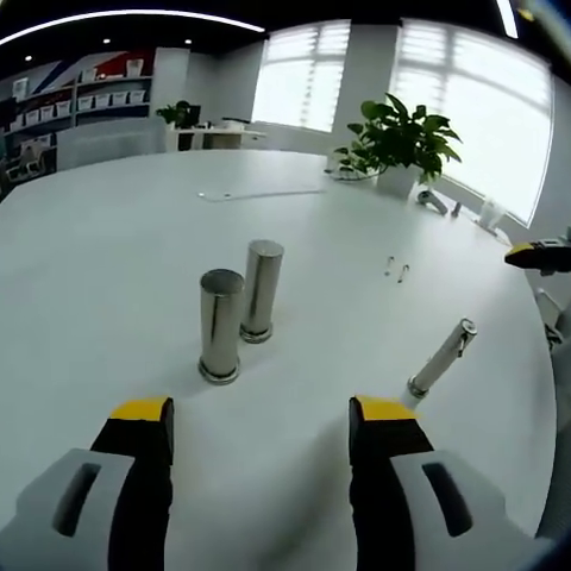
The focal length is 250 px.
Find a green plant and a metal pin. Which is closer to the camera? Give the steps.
Green plant: pixel (395, 137), depth ≈ 61.1 cm
Metal pin: pixel (220, 284), depth ≈ 10.6 cm
Compare the depths: 10.6 < 61.1
Closer to the camera: metal pin
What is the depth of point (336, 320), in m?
0.194
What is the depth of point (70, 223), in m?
0.276
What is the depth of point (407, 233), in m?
0.406
